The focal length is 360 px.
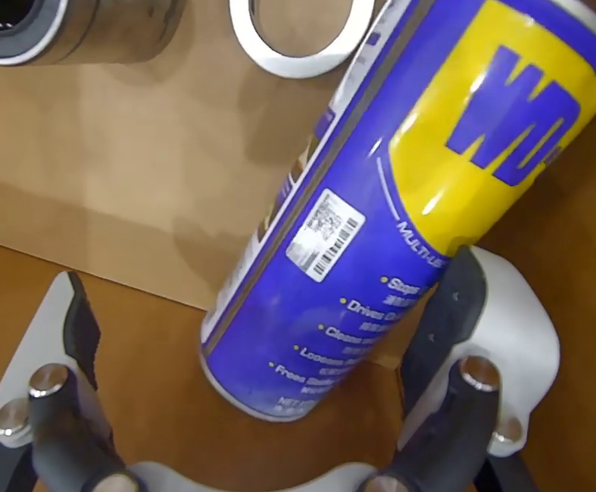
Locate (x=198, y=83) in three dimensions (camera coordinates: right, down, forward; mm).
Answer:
(-41, -67, 144)

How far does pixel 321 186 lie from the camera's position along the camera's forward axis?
4.38 inches

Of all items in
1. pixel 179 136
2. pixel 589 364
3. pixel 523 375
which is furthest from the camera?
pixel 179 136

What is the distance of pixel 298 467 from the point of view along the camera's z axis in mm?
148

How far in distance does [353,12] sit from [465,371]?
0.392 feet

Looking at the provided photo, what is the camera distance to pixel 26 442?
0.069m

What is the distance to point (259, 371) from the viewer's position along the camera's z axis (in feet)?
0.439

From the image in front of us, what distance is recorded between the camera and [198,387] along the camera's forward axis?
164mm

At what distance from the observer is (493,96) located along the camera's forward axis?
88mm

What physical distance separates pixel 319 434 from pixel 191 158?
13.9cm

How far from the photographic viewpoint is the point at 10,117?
0.516 ft

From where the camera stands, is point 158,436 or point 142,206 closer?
point 158,436

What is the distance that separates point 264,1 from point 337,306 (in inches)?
4.42

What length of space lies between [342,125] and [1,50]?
0.307 ft

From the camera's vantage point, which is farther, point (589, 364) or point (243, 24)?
point (243, 24)

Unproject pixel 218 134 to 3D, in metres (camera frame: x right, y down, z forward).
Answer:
(-0.035, -0.048, 0.152)

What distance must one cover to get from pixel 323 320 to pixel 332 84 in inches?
3.53

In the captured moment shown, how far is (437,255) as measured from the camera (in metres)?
0.111

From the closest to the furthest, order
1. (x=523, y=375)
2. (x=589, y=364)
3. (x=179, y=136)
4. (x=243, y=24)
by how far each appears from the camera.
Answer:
(x=523, y=375) → (x=589, y=364) → (x=243, y=24) → (x=179, y=136)

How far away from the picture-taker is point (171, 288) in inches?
7.64

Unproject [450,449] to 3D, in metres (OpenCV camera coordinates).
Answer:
(0.028, 0.038, 0.066)

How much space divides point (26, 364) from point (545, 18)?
0.468 feet

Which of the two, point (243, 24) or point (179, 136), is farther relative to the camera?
point (179, 136)
